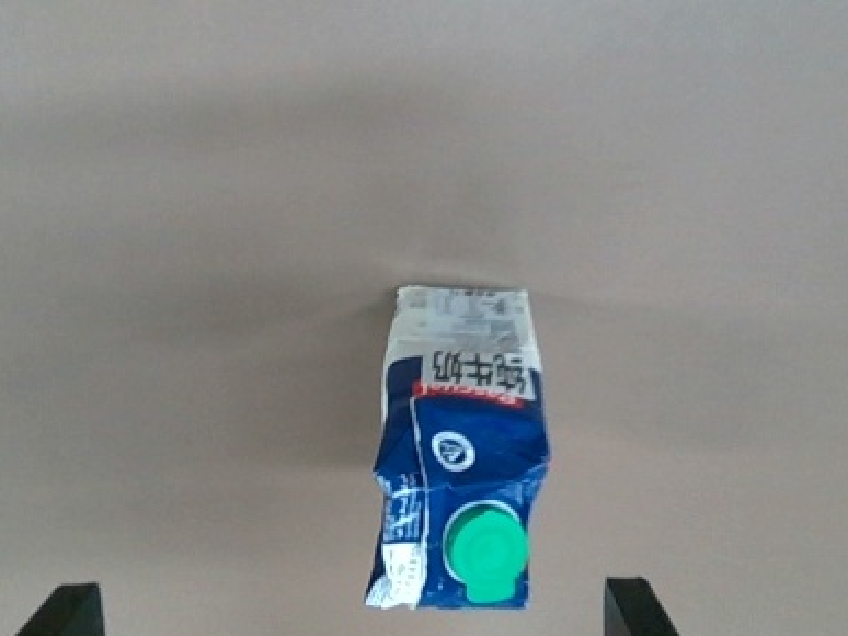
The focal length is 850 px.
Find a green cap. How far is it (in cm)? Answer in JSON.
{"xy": [485, 538], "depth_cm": 32.5}
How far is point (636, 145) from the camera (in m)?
0.469
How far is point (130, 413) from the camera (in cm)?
53.4
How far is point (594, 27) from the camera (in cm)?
45.0
